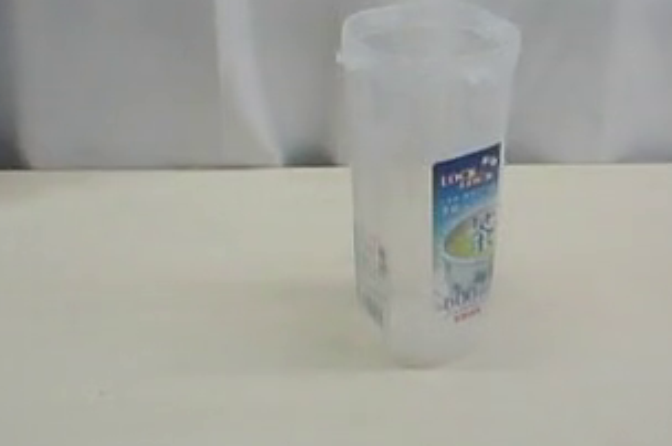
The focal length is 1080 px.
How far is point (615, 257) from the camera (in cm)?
63.7
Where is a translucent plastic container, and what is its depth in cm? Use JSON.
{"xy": [432, 71], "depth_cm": 46.7}
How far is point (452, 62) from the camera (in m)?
0.471
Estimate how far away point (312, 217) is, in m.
0.679
